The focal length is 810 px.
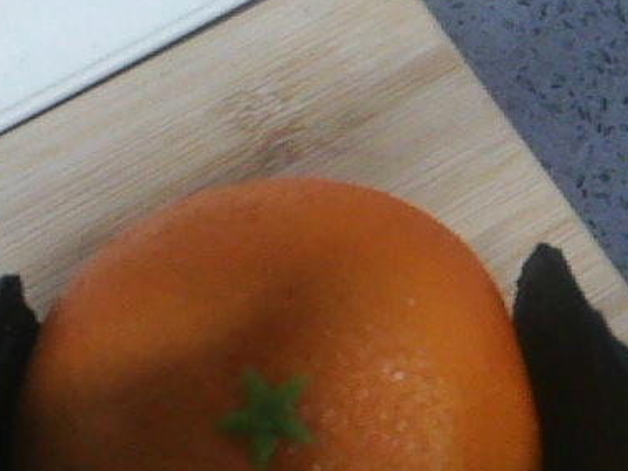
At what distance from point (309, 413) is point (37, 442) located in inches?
1.30

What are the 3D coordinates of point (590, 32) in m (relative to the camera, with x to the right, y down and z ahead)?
(0.064, -0.047, 0.186)

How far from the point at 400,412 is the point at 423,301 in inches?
0.53

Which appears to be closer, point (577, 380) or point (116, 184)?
point (577, 380)

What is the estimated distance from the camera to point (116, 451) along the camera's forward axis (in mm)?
87

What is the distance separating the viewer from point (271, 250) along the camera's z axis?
0.095 meters

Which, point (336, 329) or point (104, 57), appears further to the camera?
point (104, 57)

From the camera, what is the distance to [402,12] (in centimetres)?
16.6

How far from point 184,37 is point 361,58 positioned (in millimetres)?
38

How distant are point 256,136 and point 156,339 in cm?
7.6

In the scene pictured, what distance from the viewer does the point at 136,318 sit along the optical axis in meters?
0.093

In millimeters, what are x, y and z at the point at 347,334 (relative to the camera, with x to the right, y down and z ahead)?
(4, 11, 89)

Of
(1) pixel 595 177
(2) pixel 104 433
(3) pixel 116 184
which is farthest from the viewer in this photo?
(1) pixel 595 177

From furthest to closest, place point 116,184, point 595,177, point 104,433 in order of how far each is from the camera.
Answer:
1. point 595,177
2. point 116,184
3. point 104,433

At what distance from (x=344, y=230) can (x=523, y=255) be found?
0.227 feet

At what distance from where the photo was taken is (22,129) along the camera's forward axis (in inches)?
6.35

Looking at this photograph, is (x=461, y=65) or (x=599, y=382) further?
(x=461, y=65)

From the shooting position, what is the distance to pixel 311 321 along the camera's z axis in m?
0.089

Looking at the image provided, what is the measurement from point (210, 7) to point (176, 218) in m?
0.079

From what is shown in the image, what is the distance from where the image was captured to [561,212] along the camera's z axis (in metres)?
0.159

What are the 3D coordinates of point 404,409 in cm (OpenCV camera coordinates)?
(0.9, 1.8, 8.7)

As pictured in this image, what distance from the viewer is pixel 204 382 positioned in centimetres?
8.7

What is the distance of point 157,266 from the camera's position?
97 mm
